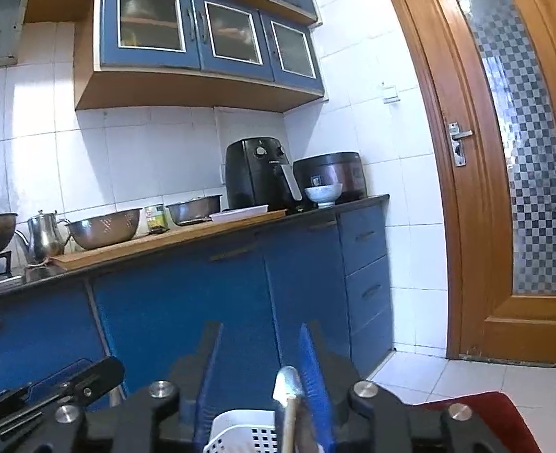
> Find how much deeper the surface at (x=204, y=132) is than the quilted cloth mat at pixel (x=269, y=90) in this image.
no quilted cloth mat in this image
> What depth does the camera see the surface at (x=244, y=219) at?
82.3 cm
> I need the actual distance from the blue cabinets at pixel (x=166, y=309) to the surface at (x=341, y=226), not the on-screen one.
72.6 cm
> Depth to the surface at (x=334, y=32), please.
142.1 cm
> The brown door is how far from the camera?
98.2 cm
> What depth would a depth sensor at the camera report for the white basket?
27.9 cm
